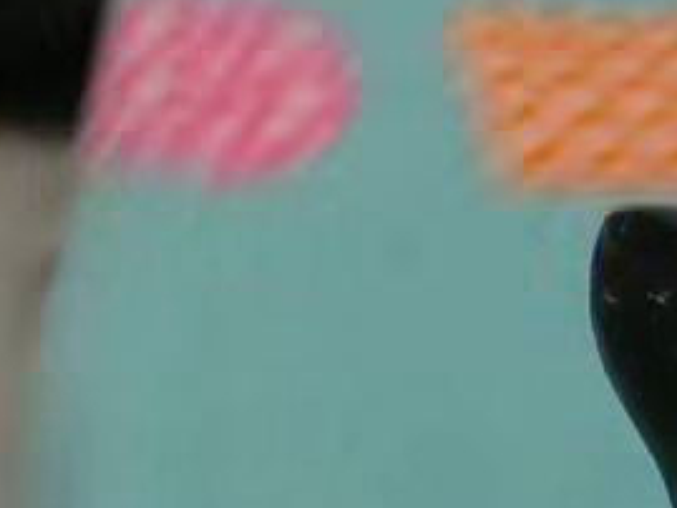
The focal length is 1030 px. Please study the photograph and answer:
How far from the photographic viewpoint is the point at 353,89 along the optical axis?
0.442 metres

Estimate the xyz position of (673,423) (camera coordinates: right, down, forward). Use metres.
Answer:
(0.028, 0.014, 0.094)

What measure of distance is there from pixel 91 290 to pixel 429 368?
0.372ft

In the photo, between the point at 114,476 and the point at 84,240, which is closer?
the point at 114,476

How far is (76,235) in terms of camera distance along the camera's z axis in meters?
0.359

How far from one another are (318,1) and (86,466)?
0.919ft

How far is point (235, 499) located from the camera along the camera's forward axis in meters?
0.290

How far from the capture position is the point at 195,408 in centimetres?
31.0

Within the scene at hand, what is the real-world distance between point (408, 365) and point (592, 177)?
5.04 inches

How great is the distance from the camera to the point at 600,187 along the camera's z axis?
1.340 ft

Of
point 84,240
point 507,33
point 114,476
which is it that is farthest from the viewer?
point 507,33

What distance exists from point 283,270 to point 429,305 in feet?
0.166

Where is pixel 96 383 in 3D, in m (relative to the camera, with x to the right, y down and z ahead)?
(-0.075, 0.040, 0.313)

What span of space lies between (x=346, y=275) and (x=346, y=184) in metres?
0.049

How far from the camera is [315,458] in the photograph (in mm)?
303

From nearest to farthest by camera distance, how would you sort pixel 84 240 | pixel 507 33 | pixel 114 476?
pixel 114 476 → pixel 84 240 → pixel 507 33

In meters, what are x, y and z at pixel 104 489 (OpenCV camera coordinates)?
(-0.066, 0.066, 0.288)

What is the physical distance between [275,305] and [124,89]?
0.445 ft

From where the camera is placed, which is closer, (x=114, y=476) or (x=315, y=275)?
(x=114, y=476)

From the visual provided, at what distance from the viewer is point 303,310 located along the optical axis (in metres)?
0.345

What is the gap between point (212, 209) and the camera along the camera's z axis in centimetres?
37.5

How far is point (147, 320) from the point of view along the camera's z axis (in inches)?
13.10
